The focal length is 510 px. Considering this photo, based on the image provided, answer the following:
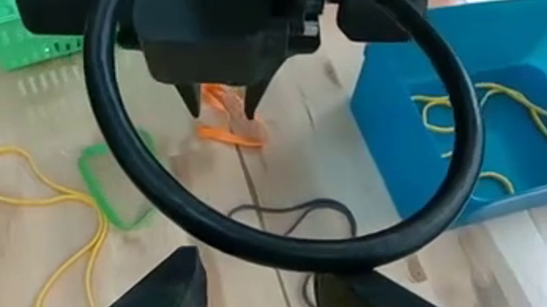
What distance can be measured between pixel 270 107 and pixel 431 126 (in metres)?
0.11

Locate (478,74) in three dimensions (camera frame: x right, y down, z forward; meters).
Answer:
(0.149, -0.057, 0.400)

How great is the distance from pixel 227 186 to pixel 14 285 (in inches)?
5.19

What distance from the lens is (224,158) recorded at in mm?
321

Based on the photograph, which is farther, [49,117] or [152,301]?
[49,117]

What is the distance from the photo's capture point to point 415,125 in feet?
0.94

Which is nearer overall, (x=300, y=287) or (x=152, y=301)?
(x=152, y=301)

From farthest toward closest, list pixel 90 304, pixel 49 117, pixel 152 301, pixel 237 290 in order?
pixel 49 117, pixel 237 290, pixel 90 304, pixel 152 301

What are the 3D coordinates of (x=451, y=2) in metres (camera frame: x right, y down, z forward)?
(0.141, -0.121, 0.437)

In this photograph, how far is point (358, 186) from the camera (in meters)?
0.33

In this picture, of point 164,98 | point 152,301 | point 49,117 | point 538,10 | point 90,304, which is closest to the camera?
point 152,301

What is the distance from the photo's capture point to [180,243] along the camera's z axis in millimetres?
287

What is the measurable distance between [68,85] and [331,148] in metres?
0.17

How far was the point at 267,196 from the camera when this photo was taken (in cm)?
31.4

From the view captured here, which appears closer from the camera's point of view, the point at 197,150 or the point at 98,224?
the point at 98,224

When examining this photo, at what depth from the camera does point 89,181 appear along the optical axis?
29.3 centimetres

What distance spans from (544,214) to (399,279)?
0.381 feet

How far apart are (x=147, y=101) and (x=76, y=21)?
4.08 inches

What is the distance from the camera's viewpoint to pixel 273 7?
0.19 meters

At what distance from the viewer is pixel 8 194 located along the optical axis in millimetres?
278

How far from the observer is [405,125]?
29.7 centimetres

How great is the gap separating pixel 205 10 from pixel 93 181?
0.16 metres

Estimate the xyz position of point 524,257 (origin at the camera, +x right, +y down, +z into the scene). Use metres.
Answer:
(0.154, 0.065, 0.331)
